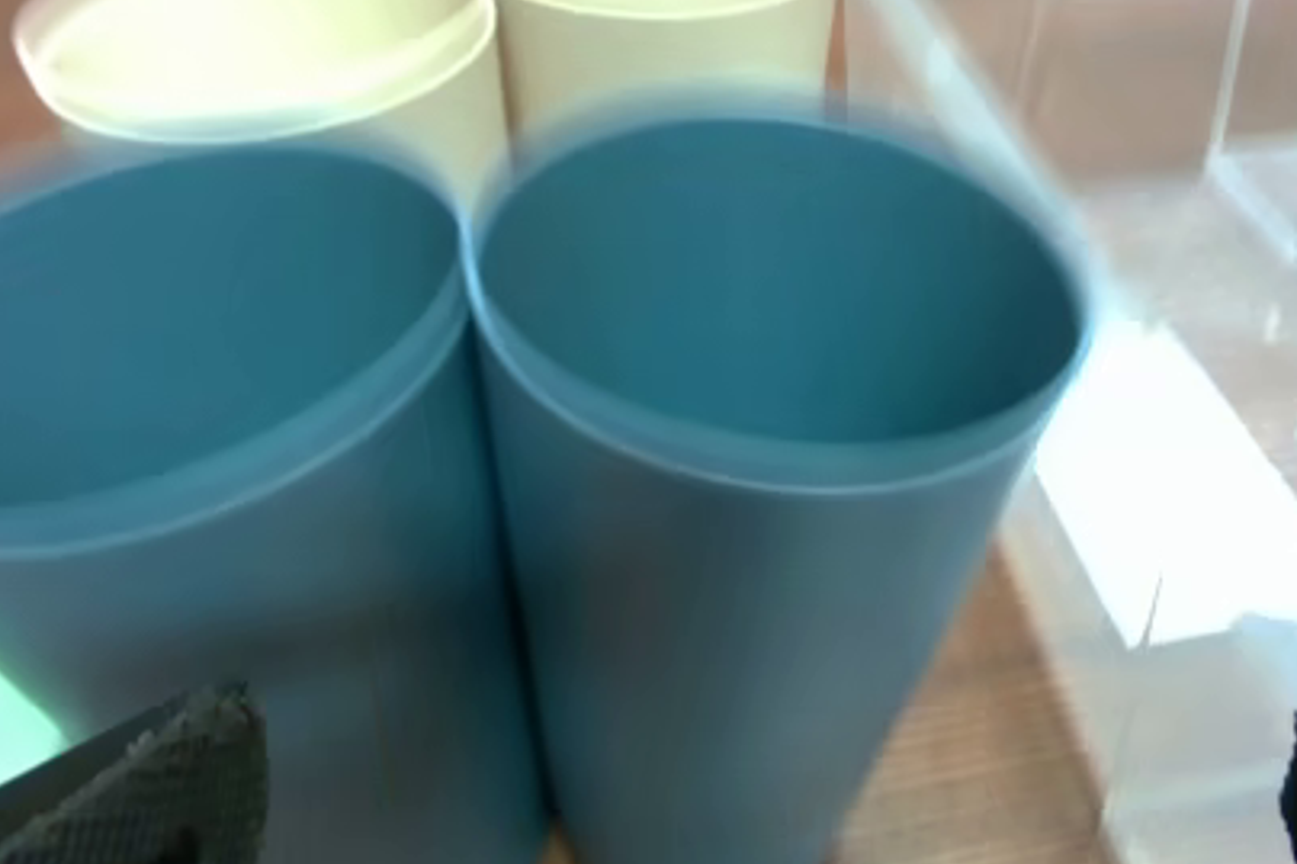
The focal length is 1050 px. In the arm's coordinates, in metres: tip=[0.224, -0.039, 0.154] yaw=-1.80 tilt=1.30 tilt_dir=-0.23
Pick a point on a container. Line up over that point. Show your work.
Container: pixel (120, 403)
Spot straight below the gripper: below the image
Gap right in the image: about -0.120 m
Gap up in the image: about 0.086 m
Image right, in the arm's axes = (cos(yaw), sin(yaw)) = (cos(-1.80), sin(-1.80)) = (-0.227, -0.974)
Image up, in the arm's axes = (-sin(yaw), cos(yaw)) = (0.974, -0.227)
Move = gap right * image right + gap up * image up = -0.120 * (-0.227, -0.974) + 0.086 * (0.974, -0.227) = (0.111, 0.097) m
New position = tip + move = (0.224, -0.039) + (0.111, 0.097) = (0.335, 0.058) m
Length of the move = sqrt(0.111^2 + 0.097^2) = 0.147 m
Lined up before the move (within 0.02 m)? 0.147 >= 0.02, so no
